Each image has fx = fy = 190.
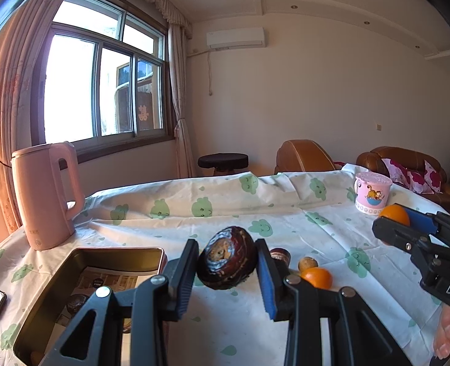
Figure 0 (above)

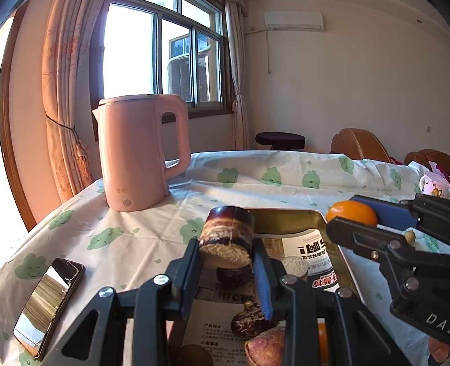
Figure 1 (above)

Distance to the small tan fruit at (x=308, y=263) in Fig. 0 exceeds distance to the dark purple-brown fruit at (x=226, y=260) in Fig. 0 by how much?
Around 0.4ft.

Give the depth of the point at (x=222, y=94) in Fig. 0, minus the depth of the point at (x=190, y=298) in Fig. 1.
7.5ft.

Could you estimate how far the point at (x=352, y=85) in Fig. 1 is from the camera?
Around 5.8ft.

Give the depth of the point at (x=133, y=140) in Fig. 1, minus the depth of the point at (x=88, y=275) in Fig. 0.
0.3ft.

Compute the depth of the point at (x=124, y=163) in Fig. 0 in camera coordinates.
Around 4.8ft.

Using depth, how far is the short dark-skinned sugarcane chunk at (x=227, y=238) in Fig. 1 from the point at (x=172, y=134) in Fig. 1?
Around 4.7ft.

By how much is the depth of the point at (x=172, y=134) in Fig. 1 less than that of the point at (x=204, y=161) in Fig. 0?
2.3ft.

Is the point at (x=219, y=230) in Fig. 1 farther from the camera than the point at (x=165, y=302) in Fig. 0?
Yes.

